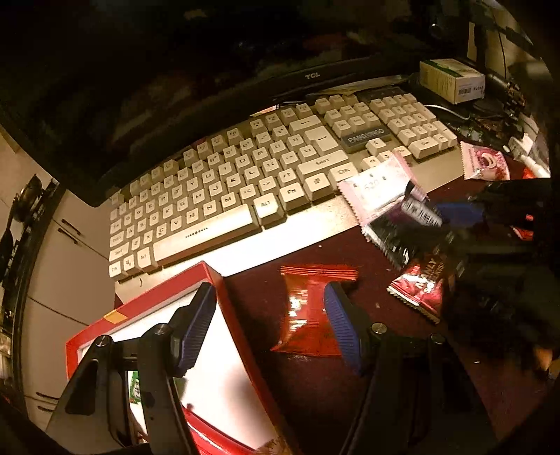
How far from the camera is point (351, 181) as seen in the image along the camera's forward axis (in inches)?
6.50

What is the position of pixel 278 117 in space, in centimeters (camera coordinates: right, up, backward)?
(0.9, 12.3, -21.6)

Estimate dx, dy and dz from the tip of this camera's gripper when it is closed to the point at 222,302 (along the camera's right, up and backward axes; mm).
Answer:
(-32, -15, -8)

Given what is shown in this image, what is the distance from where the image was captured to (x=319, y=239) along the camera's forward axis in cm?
17.2

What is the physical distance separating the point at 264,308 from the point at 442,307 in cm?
13.0

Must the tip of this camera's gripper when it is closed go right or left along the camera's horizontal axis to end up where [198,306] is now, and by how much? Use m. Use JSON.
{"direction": "left", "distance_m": 0.034}

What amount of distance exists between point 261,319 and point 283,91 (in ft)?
0.78

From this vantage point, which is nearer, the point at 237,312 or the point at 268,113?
the point at 237,312

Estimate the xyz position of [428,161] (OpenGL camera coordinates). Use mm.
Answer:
(165, 70, -171)

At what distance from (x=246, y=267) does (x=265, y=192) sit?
6.5 centimetres

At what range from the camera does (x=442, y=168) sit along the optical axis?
0.17 m

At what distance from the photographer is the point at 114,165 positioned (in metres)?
0.21

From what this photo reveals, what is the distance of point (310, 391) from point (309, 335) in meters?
0.04

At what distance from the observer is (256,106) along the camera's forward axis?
22.3cm

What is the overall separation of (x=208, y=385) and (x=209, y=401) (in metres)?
0.01

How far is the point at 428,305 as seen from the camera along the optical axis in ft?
0.35

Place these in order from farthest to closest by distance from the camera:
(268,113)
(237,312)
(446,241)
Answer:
(268,113)
(237,312)
(446,241)

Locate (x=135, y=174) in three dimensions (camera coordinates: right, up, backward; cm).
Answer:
(-17.4, 7.1, -23.6)

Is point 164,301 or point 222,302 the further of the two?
point 164,301

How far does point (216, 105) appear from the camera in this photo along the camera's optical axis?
0.20m

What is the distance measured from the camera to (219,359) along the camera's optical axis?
0.447 ft

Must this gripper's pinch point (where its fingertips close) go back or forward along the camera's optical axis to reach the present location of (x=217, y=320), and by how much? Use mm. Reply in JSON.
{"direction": "forward", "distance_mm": 24}

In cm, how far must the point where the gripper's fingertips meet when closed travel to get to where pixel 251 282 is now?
4.3

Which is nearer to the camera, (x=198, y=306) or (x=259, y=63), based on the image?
(x=198, y=306)

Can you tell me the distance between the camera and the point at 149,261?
183 millimetres

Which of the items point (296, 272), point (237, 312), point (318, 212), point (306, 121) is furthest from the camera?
point (306, 121)

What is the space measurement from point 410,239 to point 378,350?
89mm
